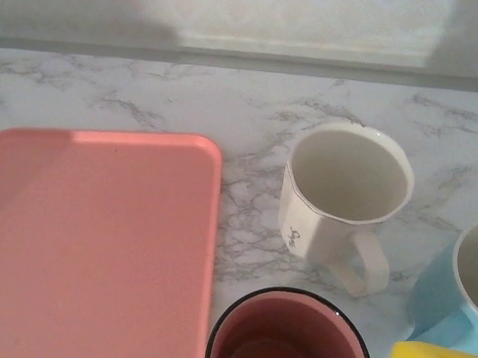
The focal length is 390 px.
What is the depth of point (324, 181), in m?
0.317
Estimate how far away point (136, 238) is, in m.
0.374
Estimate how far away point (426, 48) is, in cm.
44.6
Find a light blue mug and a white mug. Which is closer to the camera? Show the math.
Light blue mug: pixel (458, 310), depth ≈ 23.3 cm
White mug: pixel (347, 182), depth ≈ 31.1 cm
Depths: 23.3 < 31.1
Closer to the camera: light blue mug
